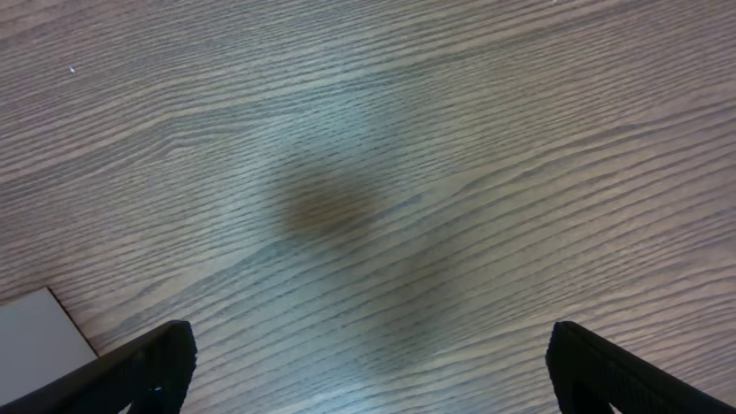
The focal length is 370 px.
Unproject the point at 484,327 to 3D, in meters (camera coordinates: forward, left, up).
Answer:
(0.281, -0.091, -0.092)

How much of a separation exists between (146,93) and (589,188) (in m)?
0.319

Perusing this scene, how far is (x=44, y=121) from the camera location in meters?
0.241

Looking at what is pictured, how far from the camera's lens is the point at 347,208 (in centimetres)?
26.3

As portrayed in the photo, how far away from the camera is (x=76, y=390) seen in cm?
6.0

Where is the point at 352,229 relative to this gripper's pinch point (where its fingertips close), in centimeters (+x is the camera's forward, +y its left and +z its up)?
(17.0, 0.8, 1.8)

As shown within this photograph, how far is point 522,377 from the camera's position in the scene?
0.288 metres

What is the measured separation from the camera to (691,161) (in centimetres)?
28.1

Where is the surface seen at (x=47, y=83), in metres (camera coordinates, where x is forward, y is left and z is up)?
(0.239, 0.205, 0.079)

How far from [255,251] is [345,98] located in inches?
4.84

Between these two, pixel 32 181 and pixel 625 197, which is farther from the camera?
pixel 625 197

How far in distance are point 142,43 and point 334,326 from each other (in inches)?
9.11

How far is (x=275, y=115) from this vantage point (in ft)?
0.830

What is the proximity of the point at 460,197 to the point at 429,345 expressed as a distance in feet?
0.371

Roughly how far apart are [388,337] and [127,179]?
0.213 meters

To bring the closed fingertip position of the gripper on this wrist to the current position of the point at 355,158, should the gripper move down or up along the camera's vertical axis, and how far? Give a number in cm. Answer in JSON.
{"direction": "up", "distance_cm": 6.8}

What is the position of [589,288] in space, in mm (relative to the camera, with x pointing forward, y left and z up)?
(285, -173, -64)

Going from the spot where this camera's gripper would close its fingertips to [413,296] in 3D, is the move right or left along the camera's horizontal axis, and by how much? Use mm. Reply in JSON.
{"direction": "right", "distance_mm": 36}

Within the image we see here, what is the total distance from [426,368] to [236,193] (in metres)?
0.189

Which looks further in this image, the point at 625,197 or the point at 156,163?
the point at 625,197

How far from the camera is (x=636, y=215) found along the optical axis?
0.282m

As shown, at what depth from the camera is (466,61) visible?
0.852 feet

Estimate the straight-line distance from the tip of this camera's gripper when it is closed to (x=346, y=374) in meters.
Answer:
0.203

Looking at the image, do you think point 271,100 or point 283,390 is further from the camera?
point 283,390

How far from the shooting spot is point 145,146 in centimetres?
24.8
